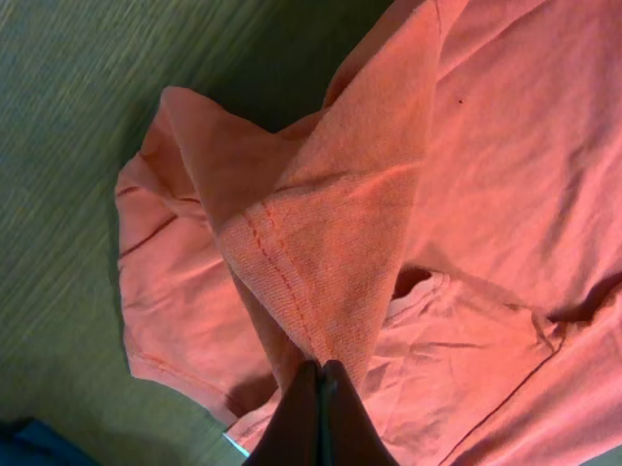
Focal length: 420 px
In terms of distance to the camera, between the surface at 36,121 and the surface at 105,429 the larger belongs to the surface at 105,429.
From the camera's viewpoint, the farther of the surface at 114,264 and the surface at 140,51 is the surface at 114,264.
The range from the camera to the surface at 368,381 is 27.6 centimeters.
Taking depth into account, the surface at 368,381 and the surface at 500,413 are 8.8 centimeters apart.
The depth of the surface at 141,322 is 27.8 centimeters.
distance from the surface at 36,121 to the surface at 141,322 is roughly 13.5 centimeters
